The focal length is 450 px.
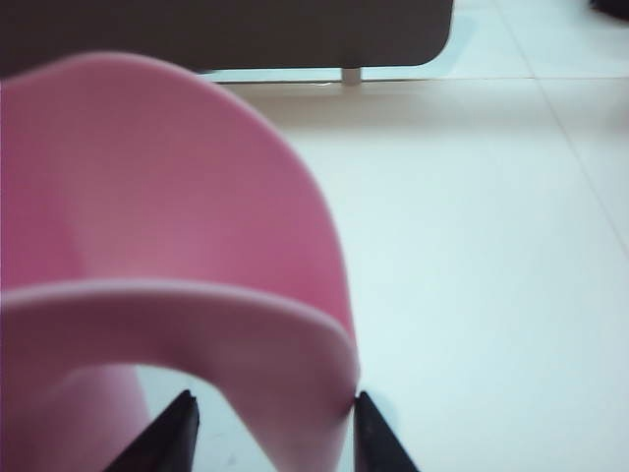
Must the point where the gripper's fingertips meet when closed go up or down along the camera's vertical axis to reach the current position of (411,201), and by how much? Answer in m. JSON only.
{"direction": "up", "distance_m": 0.065}

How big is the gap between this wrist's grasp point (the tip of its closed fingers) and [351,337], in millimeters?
182

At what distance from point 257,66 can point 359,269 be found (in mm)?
297

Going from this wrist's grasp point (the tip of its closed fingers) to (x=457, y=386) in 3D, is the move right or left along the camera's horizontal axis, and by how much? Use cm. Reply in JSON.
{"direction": "right", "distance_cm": 8.6}

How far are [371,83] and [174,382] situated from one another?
38.4 centimetres

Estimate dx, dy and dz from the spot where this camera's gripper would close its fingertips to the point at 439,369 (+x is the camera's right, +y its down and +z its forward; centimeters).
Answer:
(7.9, 4.1, 16.5)

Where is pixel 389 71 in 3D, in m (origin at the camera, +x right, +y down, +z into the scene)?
(0.081, -0.190, 0.523)

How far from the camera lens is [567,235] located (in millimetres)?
328

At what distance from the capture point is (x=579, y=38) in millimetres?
558

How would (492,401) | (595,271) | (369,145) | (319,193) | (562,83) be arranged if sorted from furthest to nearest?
(562,83), (369,145), (319,193), (595,271), (492,401)

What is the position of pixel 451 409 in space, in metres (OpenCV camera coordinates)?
(0.071, 0.095, 0.244)

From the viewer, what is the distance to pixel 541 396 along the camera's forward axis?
246 mm

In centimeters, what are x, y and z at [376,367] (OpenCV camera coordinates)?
(3.3, 7.8, 26.4)

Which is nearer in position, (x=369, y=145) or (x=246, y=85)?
(x=369, y=145)

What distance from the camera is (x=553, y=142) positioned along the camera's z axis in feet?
1.34

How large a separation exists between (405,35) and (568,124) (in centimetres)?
18.2

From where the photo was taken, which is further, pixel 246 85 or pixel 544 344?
pixel 246 85

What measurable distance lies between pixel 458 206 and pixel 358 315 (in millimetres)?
133

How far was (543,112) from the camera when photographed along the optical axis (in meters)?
0.44

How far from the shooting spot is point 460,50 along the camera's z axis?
55.1cm

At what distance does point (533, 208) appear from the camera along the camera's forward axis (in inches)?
13.77

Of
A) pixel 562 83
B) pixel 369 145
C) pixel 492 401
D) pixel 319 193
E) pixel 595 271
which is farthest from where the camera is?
pixel 562 83

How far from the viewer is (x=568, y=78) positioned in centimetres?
49.0

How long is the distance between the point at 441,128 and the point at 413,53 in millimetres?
97

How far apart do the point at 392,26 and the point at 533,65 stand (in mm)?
182

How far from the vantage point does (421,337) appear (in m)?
0.28

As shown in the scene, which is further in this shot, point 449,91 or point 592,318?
point 449,91
